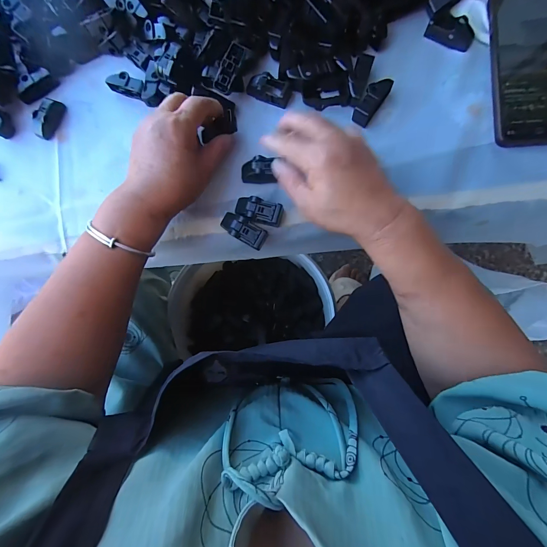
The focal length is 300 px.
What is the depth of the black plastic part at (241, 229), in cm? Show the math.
Edges: (223, 217), (264, 242)
Physical size ≈ 5.0 cm
Apparent size = √((264 - 223)² + (242 - 217)²) = 48 px
Distance from the camera = focal length × physical size / apparent size = 300 × 5.0 / 48 = 31.2 cm
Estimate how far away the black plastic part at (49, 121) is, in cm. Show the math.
Edges: (57, 100), (39, 137)
Physical size ≈ 4.7 cm
Apparent size = √((57 - 39)² + (137 - 100)²) = 41 px
Distance from the camera = focal length × physical size / apparent size = 300 × 4.7 / 41 = 34.4 cm
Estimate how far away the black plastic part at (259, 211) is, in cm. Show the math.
Edges: (236, 203), (282, 217)
Physical size ≈ 5.1 cm
Apparent size = √((282 - 236)² + (217 - 203)²) = 48 px
Distance from the camera = focal length × physical size / apparent size = 300 × 5.1 / 48 = 31.9 cm
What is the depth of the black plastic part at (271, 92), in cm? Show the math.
Edges: (249, 80), (290, 99)
Physical size ≈ 5.0 cm
Apparent size = √((290 - 249)² + (99 - 80)²) = 45 px
Distance from the camera = focal length × physical size / apparent size = 300 × 5.0 / 45 = 33.3 cm
